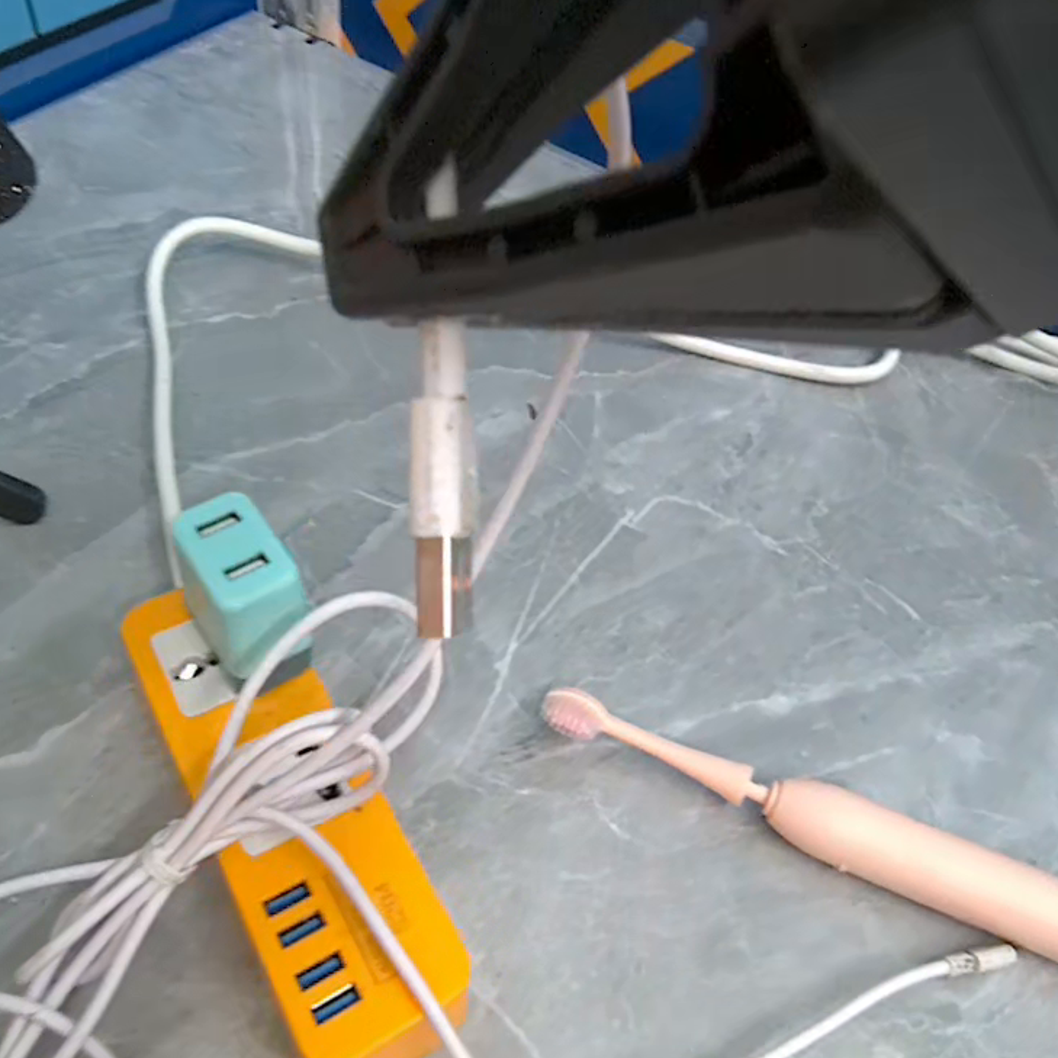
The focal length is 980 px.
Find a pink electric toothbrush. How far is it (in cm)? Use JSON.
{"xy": [1042, 915], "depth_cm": 31.4}
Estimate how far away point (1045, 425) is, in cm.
49.6
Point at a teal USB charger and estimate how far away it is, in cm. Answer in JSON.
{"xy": [240, 575], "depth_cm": 28.0}
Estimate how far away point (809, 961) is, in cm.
31.5
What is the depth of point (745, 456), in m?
0.453
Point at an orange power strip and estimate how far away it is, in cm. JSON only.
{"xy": [356, 1023], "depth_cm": 25.6}
